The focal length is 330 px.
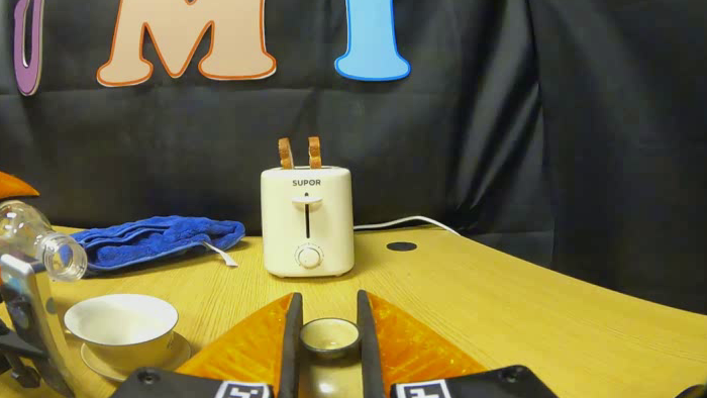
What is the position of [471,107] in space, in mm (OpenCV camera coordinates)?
(271, -227, 675)

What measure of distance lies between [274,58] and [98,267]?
53.7 cm

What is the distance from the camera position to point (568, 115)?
58.0cm

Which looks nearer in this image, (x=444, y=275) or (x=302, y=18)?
(x=444, y=275)

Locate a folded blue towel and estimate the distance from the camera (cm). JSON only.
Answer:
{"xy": [153, 240], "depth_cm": 47.5}

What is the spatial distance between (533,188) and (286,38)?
26.22 inches

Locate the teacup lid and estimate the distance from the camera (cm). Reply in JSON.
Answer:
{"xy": [328, 337], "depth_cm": 12.5}

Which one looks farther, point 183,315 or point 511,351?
point 183,315

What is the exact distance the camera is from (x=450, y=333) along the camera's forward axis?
0.929 feet

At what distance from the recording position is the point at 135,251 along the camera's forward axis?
40.6 centimetres

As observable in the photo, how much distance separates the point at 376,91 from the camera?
25.49 inches

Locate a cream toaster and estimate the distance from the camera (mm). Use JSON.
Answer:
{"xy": [307, 220], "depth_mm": 430}

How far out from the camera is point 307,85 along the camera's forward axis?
24.20 inches

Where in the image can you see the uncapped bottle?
(27, 236)

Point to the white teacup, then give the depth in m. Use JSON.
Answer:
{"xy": [123, 322], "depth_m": 0.195}

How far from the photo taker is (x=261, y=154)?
0.63 metres

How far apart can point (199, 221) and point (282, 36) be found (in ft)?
1.49

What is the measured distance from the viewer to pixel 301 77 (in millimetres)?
606

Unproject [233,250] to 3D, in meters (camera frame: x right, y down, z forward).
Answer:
(-0.227, 0.117, 0.590)

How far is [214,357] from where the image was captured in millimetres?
91

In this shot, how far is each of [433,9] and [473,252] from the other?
0.62 metres

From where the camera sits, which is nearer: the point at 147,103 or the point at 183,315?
the point at 183,315

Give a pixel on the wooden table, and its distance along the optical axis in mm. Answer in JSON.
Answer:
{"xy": [514, 330], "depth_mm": 269}
